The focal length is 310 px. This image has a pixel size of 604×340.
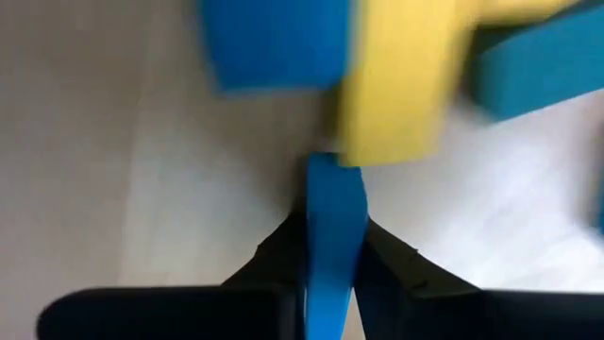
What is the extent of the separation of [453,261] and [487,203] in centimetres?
3.5

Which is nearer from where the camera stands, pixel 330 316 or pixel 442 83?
pixel 442 83

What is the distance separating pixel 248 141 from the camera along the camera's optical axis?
9.2cm

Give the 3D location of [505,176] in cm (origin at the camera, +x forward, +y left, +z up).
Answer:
(12.1, -8.0, -0.2)

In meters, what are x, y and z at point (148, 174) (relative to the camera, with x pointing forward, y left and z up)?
(0.091, 0.046, -0.001)

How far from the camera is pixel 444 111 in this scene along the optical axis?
0.099 m

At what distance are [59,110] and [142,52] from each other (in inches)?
1.04

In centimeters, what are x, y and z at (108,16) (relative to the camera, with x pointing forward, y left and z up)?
(6.8, 4.4, 3.5)

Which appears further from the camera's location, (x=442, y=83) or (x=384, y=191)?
(x=384, y=191)

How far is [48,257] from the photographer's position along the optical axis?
10.1 centimetres

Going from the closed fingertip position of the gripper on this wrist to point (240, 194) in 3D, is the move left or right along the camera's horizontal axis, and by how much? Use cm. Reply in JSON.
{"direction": "left", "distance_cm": 3.2}

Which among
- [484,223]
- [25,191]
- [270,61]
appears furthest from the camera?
[484,223]

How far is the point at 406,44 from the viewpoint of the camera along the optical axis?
67mm

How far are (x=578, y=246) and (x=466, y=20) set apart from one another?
16.2cm

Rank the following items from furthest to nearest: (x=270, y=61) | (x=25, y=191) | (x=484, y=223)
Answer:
(x=484, y=223), (x=25, y=191), (x=270, y=61)

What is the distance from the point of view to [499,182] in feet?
0.402

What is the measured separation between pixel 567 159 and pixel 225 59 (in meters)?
0.138

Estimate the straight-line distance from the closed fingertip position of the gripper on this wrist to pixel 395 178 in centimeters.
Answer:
2.8

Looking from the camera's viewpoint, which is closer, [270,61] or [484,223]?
[270,61]

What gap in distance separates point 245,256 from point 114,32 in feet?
0.273

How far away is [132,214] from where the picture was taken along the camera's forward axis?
0.098m

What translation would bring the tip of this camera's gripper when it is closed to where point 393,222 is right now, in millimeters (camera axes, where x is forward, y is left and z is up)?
(14, -25, -2)

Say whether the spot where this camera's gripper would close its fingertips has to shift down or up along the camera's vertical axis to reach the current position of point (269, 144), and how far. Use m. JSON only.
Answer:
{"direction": "up", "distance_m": 0.027}

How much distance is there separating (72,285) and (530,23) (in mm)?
162

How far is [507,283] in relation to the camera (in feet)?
0.554

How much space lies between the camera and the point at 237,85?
6.7 cm

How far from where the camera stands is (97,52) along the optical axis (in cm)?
7.1
